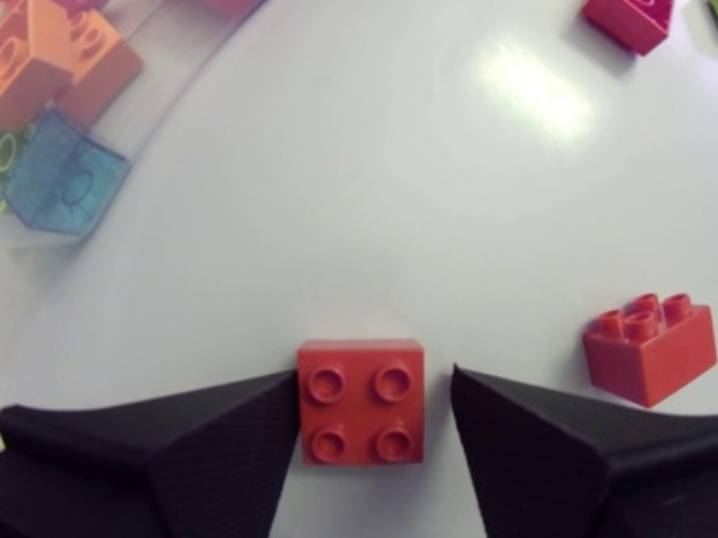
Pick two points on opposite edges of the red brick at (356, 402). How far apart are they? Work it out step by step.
Actual size: about 3.0 cm
Edge pixels: (299, 402), (423, 402)
Size in pixels = 423 - 299 = 124 px
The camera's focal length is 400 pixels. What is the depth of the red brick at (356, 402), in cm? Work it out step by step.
Distance = focal length * actual size / size in pixels = 400 * 3.0 / 124 = 9.7 cm
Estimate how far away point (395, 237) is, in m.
0.117
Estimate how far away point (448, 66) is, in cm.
12.0
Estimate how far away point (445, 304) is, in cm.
11.7
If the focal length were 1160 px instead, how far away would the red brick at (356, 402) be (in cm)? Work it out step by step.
Distance = focal length * actual size / size in pixels = 1160 * 3.0 / 124 = 28.1 cm
